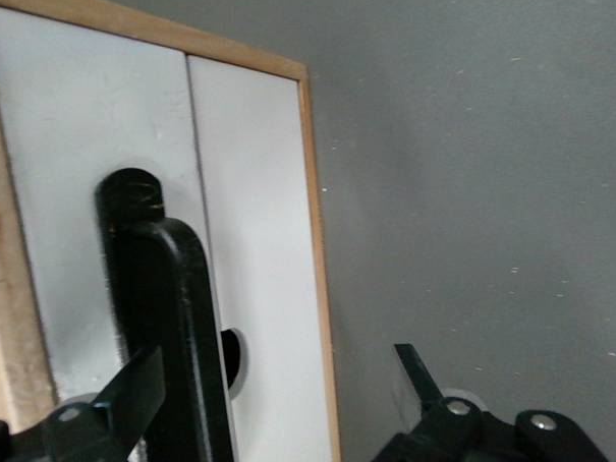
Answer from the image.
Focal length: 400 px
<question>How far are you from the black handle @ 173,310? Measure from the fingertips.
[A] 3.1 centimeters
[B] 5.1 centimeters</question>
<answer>B</answer>
